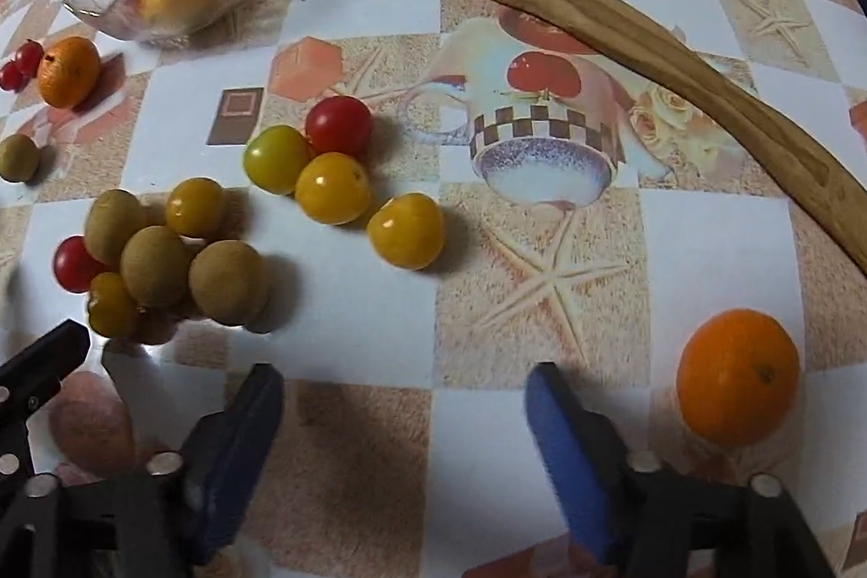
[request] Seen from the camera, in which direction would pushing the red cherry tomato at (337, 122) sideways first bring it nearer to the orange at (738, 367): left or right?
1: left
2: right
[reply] 2: right
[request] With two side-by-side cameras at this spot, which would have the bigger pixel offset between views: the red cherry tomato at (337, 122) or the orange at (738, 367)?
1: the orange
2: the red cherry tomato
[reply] 1: the orange
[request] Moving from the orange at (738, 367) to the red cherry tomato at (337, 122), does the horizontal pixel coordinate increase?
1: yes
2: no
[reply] 2: no
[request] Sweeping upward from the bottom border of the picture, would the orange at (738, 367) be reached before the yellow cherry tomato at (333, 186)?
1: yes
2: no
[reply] 1: yes
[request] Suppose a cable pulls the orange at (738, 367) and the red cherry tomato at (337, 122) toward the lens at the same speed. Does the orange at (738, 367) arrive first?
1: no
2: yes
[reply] 2: yes
